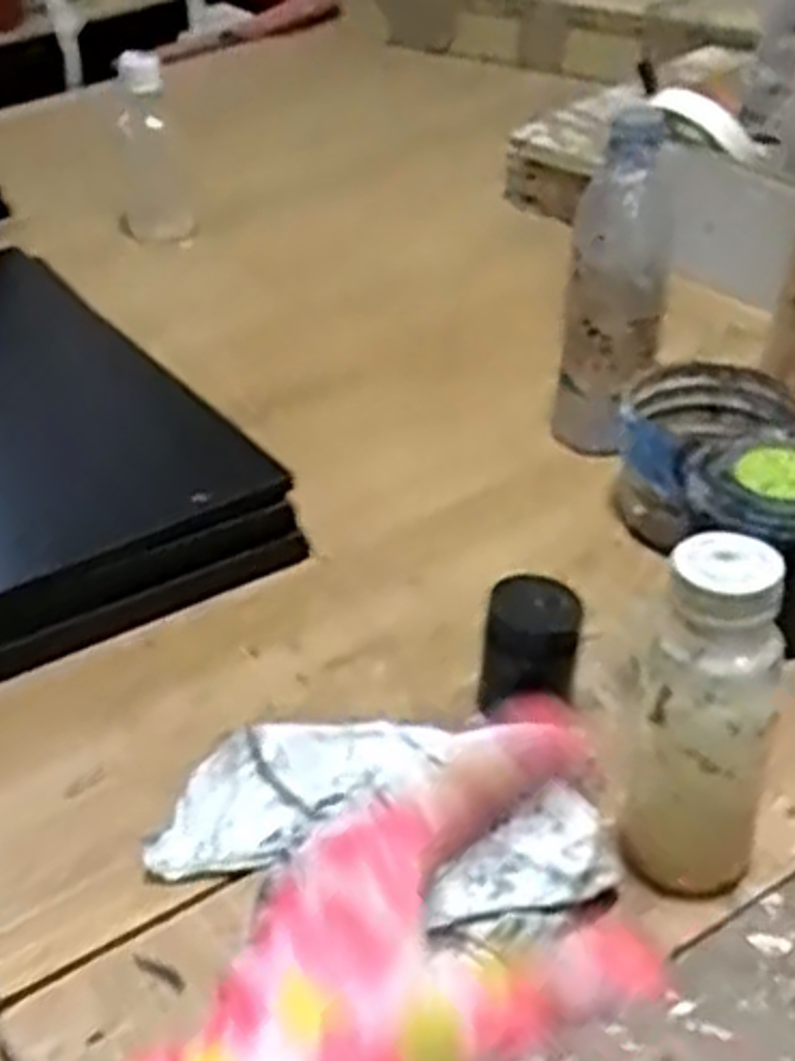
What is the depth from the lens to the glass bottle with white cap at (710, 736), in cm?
53.3
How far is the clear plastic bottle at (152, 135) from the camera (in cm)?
116.4
